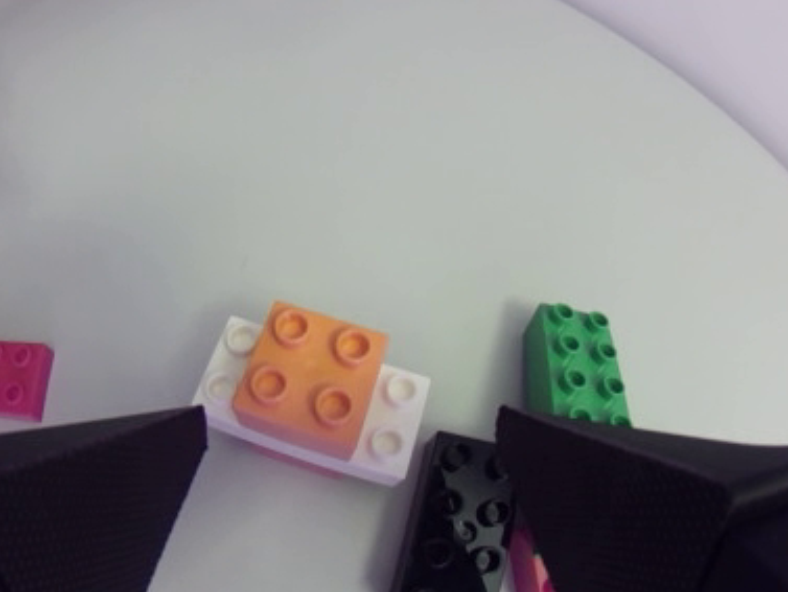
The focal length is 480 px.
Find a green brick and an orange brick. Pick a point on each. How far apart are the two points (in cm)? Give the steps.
Green brick: pixel (573, 379), depth ≈ 15.0 cm
Orange brick: pixel (314, 369), depth ≈ 11.5 cm
Gap in the image plane ≈ 8.5 cm
Depth gap = 15.0 − 11.5 = 3.5 cm
Distance = √(gap in the image plane² + depth gap²) = √(8.5² + 3.5²) = 9.2 cm
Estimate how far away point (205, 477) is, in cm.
15.2
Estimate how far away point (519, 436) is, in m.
0.098
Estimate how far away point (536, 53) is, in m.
0.313
